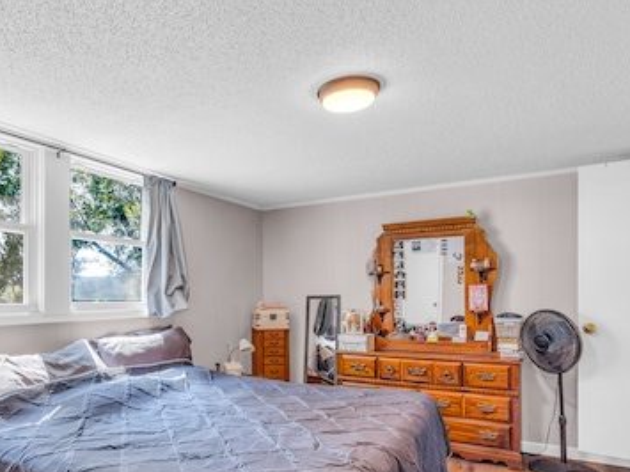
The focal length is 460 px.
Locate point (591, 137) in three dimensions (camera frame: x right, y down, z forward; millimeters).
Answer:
(1748, -605, 3465)

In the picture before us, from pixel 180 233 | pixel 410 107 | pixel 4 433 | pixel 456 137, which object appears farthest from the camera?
pixel 180 233

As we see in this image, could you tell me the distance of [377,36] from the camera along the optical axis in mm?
1984

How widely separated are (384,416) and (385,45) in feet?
5.73

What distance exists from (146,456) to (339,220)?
11.8 feet

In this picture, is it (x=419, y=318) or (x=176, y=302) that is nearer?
(x=176, y=302)

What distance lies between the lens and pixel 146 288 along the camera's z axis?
3605mm

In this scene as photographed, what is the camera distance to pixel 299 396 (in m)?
2.74

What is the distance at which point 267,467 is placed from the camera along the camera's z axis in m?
1.60

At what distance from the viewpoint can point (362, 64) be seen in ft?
7.24

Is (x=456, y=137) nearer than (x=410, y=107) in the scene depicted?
No

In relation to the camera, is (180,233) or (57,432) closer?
(57,432)

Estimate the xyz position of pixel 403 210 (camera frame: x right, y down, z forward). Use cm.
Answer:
(80, -21, 473)

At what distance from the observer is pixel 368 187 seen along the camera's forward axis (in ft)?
15.1

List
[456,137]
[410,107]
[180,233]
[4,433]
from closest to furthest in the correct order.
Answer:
[4,433] → [410,107] → [456,137] → [180,233]

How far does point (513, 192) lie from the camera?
439cm

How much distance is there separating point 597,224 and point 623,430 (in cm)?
150

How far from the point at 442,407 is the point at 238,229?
2.62 metres

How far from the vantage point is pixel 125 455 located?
5.40ft

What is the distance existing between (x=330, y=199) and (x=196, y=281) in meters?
1.71

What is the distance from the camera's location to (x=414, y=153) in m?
3.63

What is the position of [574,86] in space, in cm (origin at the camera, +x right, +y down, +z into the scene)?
(122, -71, 261)

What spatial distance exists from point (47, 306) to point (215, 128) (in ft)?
5.24
